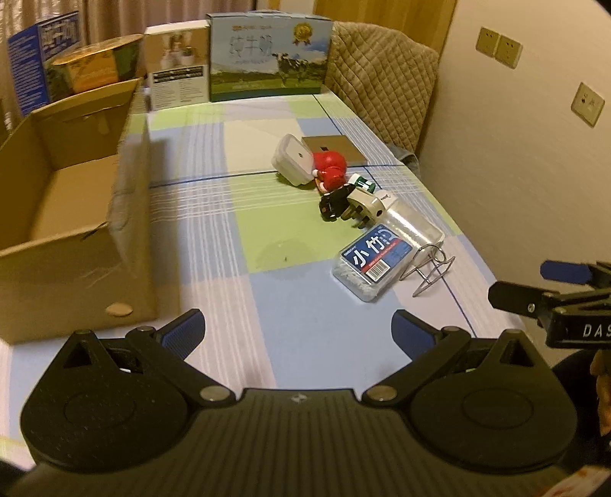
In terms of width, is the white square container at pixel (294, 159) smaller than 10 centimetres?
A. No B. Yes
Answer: B.
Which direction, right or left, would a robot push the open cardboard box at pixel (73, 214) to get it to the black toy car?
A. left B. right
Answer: B.
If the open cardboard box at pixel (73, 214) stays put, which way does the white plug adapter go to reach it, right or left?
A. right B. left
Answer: B.
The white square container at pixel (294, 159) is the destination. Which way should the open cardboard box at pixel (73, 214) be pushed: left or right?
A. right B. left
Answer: A.
